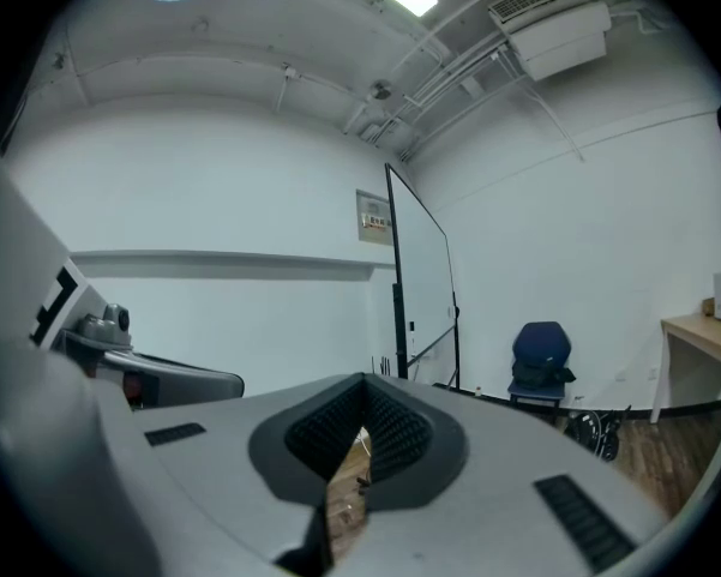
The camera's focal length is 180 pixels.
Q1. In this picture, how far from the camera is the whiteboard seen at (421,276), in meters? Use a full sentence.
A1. From where the picture was taken, the whiteboard seen at (421,276) is about 0.877 m away.

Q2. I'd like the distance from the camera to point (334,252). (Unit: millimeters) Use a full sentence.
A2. The range from the camera to point (334,252) is 1464 mm.

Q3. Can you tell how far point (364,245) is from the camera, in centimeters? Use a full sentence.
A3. The distance between the lens and point (364,245) is 164.6 cm.

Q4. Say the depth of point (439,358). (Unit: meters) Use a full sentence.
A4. Point (439,358) sits 1.979 m from the camera.

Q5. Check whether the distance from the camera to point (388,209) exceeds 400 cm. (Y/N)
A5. N

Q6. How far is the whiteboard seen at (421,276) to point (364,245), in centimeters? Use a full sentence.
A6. The real-world distance between the whiteboard seen at (421,276) and point (364,245) is approximately 88.4 cm.

